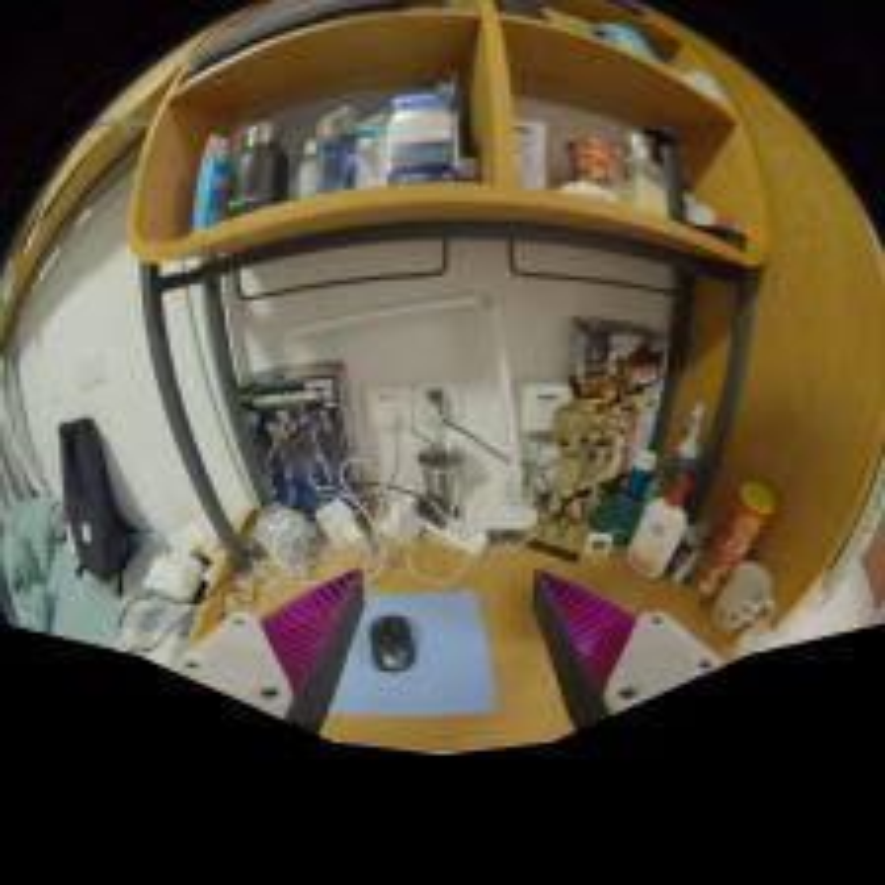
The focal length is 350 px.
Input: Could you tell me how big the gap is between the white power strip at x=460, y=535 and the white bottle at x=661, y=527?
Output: 249mm
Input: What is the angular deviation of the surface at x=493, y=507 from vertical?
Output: 87 degrees
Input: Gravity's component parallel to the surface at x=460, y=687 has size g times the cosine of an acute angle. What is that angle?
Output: 90 degrees
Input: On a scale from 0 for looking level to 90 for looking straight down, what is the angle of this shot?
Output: 31 degrees
